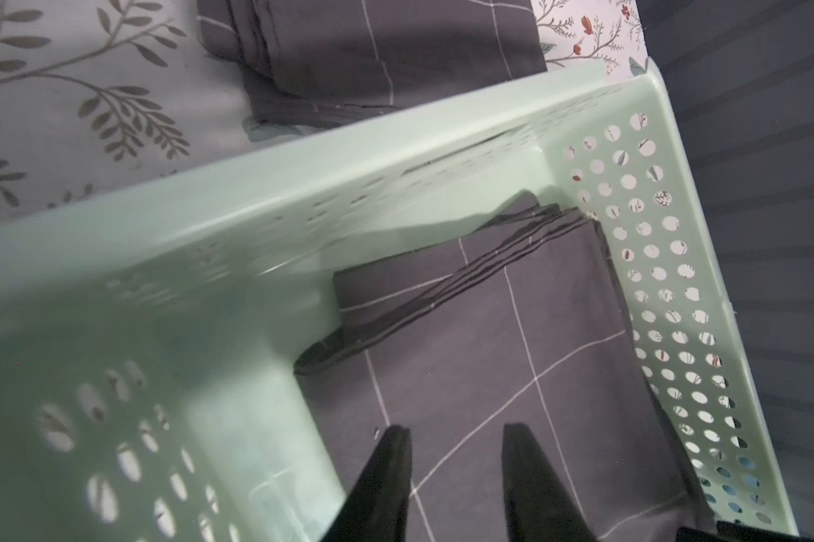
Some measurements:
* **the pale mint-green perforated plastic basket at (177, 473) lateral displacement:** Left: 7.7 cm
